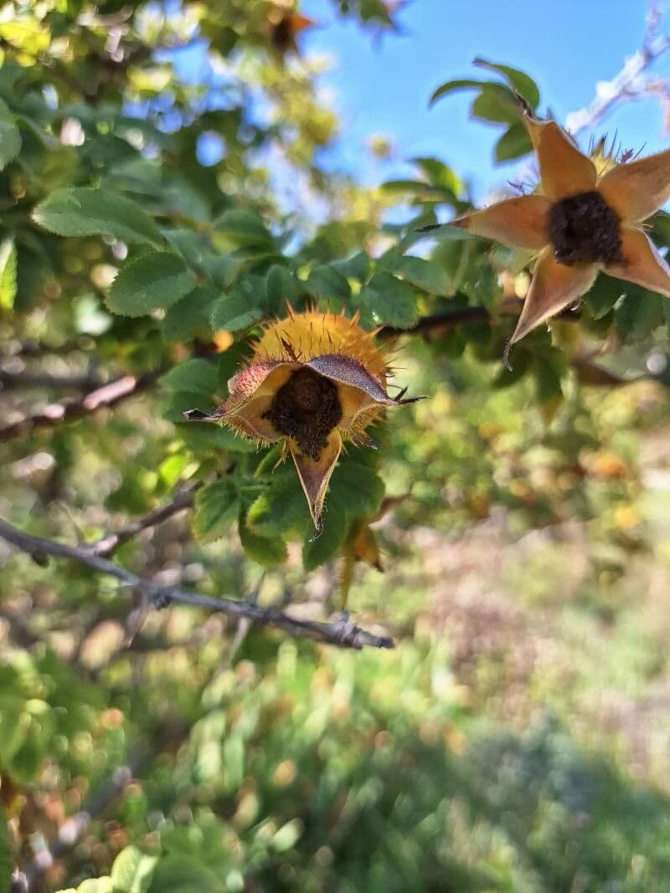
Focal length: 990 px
How far should the jaws open to grab the spiky bur at [310, 395]?

0.020 metres

How long is the green leaf at [95, 216] in reality?

0.018 metres

gripper aperture needed for the dark brown center at [306, 411]?
[A] 0.011 metres
[B] 0.023 metres

[A] 0.011 metres

Depth reading at the green leaf at [95, 216]?
[A] 0.074 metres
[B] 0.148 metres
[C] 0.037 metres
[D] 0.294 metres

[B] 0.148 metres

